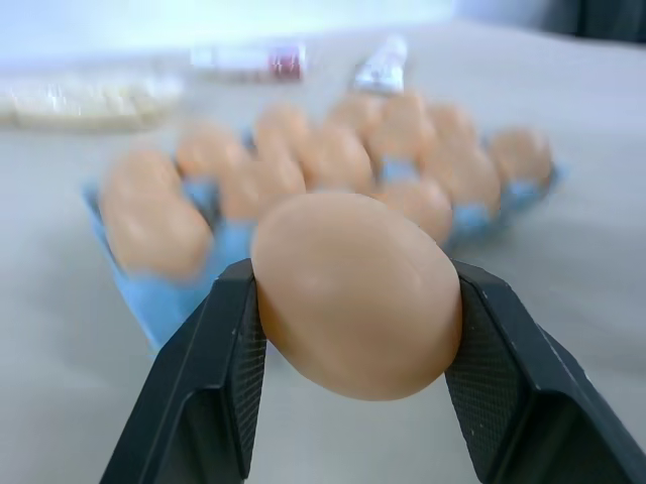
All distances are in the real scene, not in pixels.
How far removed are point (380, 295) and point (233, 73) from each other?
1.543 ft

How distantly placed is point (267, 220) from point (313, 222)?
0.045ft

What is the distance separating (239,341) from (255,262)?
0.072ft

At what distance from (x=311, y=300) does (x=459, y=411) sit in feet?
0.125

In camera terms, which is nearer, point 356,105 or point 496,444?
point 496,444

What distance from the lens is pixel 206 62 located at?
48.9cm

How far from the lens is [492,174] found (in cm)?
20.3

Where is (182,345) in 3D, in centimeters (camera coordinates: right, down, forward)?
(-2.4, 1.7, 6.7)

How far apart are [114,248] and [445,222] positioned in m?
0.141

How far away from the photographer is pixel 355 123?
0.248m

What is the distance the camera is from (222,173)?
0.655ft

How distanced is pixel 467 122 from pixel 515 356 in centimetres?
22.2

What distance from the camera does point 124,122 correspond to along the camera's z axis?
0.353 m

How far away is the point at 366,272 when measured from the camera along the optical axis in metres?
0.077

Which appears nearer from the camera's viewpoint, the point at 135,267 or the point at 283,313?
the point at 283,313

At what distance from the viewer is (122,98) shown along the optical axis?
0.358 meters

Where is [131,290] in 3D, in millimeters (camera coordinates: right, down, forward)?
(-69, 17, 144)

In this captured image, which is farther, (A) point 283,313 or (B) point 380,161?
(B) point 380,161

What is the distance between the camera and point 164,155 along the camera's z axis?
0.206m

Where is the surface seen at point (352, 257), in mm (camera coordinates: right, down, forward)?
(6, 3, 79)

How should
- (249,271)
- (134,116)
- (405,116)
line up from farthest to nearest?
(134,116) > (405,116) > (249,271)

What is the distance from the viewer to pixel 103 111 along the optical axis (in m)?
0.355

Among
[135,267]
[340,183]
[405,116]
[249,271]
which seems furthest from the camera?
[405,116]
